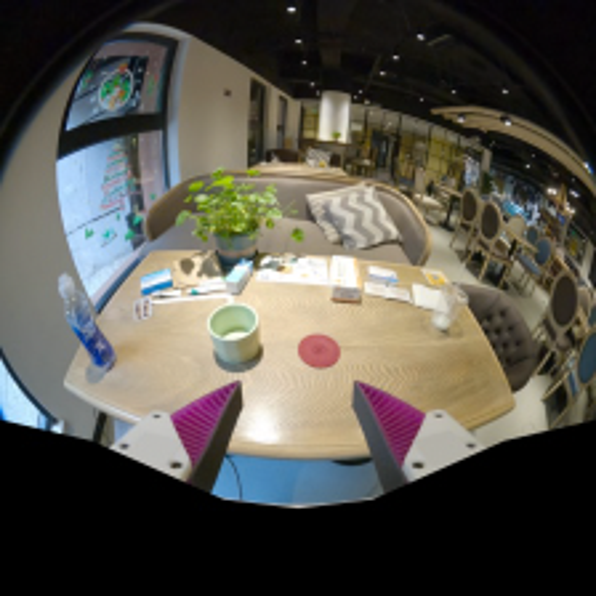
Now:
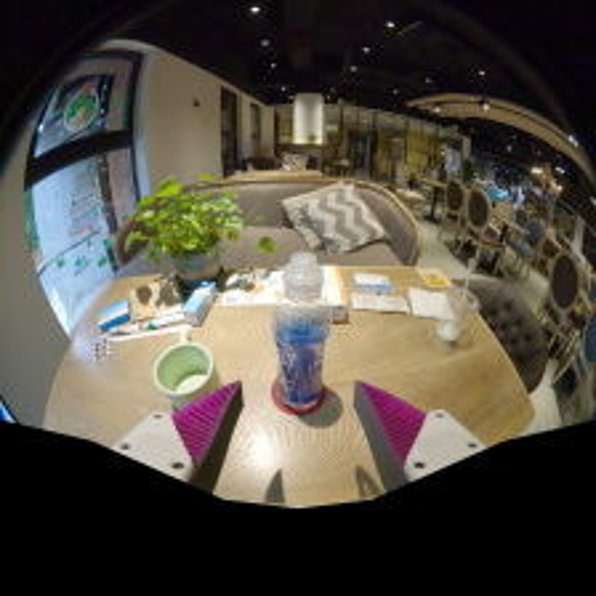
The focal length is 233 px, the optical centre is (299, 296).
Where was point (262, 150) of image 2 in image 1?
[286, 142]
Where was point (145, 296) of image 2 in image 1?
[187, 267]
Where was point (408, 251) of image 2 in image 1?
[418, 253]
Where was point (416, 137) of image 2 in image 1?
[438, 144]
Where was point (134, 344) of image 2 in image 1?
[177, 306]
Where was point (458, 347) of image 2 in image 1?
[449, 335]
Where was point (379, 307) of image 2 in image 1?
[386, 295]
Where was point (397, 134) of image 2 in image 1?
[421, 139]
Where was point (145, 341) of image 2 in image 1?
[187, 304]
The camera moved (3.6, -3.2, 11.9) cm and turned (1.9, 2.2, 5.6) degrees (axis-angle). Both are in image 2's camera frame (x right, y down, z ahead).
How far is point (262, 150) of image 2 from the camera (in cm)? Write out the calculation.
Same point in image 1: (286, 142)
Lens distortion: too large to triangulate
Depth ≈ 495.6 cm
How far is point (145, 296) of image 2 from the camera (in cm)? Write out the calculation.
Same point in image 1: (187, 267)
Lens distortion: too large to triangulate
Depth ≈ 51.2 cm
